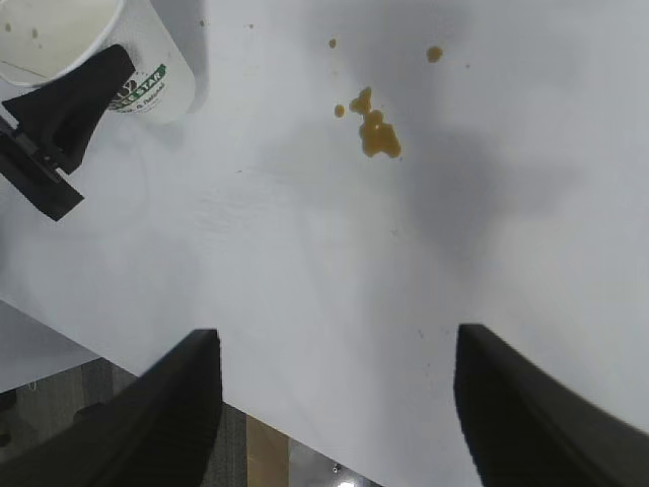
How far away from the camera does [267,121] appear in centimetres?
39.3

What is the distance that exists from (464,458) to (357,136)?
0.22 metres

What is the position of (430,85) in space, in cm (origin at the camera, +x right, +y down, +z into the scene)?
(6.3, -9.0, 31.9)

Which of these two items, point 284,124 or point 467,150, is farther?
point 284,124

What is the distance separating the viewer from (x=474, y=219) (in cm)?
31.0

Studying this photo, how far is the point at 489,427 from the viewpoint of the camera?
0.10 metres

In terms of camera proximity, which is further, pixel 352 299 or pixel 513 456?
pixel 352 299

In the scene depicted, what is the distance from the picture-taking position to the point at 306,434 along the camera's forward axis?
39.4cm

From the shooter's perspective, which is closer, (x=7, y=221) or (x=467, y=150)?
(x=467, y=150)

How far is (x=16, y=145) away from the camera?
0.956 feet

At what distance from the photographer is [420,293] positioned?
1.093ft

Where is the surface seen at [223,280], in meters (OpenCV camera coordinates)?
(-0.086, 0.040, 0.431)

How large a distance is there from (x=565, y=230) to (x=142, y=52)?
0.27m

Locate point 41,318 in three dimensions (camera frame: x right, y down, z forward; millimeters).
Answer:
(-326, 97, 597)

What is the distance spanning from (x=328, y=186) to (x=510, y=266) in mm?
135

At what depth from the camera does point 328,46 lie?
35.8cm

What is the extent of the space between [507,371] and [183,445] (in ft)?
0.20

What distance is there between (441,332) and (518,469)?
0.24 metres

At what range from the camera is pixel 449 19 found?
31.0 centimetres

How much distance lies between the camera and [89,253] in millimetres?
535

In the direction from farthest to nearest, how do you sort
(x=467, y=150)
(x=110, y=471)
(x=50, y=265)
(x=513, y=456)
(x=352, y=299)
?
1. (x=50, y=265)
2. (x=352, y=299)
3. (x=467, y=150)
4. (x=513, y=456)
5. (x=110, y=471)

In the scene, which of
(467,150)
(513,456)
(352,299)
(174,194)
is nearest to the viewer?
(513,456)

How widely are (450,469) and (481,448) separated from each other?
0.829ft
